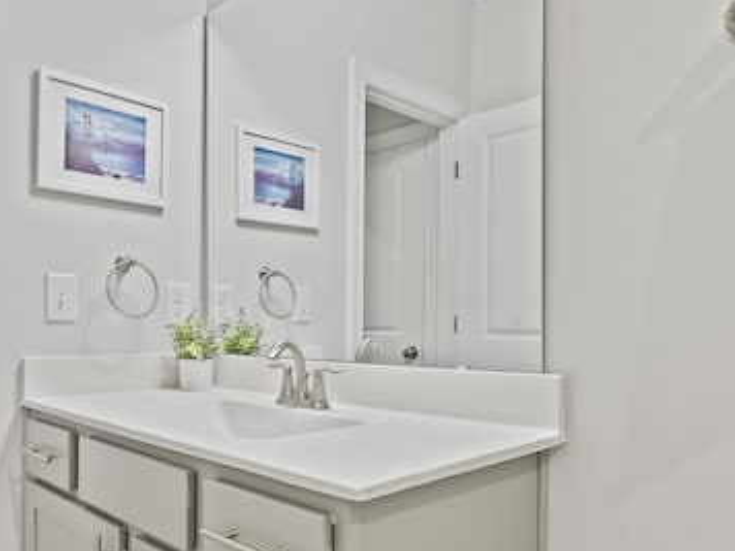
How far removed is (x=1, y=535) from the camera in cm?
138

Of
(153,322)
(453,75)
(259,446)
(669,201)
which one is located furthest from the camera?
(153,322)

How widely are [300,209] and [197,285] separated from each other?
17.1 inches

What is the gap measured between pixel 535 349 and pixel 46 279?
1184 millimetres

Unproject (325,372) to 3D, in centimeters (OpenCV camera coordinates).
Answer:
(-10, 23, 147)

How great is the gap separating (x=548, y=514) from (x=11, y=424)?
124 centimetres

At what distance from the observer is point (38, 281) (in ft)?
4.95

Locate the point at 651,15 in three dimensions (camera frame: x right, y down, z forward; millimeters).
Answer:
(451, -421, 1166)

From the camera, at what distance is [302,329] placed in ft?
5.63

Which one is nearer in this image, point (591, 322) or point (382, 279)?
point (591, 322)

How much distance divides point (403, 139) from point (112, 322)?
927mm

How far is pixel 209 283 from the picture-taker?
6.25 feet

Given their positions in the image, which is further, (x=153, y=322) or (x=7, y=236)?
(x=153, y=322)

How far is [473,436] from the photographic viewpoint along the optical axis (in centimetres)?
113

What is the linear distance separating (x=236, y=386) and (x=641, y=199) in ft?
3.68

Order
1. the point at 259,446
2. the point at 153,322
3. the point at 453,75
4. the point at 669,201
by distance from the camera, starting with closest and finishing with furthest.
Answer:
the point at 259,446 → the point at 669,201 → the point at 453,75 → the point at 153,322

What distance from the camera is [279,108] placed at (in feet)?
5.99

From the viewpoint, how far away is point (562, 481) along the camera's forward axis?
1181 millimetres

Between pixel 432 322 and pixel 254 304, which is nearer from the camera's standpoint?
pixel 432 322

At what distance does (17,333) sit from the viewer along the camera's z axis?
146cm

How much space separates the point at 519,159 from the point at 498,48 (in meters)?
0.23

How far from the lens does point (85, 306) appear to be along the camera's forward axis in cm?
161

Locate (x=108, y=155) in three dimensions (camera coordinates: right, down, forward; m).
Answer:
(-0.72, -0.33, 1.68)
